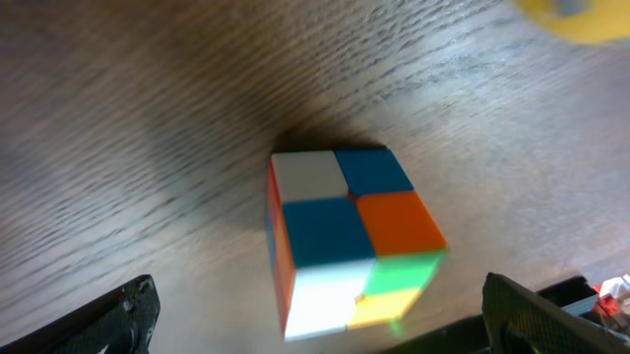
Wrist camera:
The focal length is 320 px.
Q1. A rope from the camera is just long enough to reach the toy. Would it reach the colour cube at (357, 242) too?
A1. no

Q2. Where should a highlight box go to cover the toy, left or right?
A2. right

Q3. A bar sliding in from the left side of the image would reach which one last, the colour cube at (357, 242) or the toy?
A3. the toy

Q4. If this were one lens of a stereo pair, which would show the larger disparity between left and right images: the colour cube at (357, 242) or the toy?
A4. the toy

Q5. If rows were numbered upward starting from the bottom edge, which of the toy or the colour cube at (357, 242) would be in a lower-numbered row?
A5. the colour cube

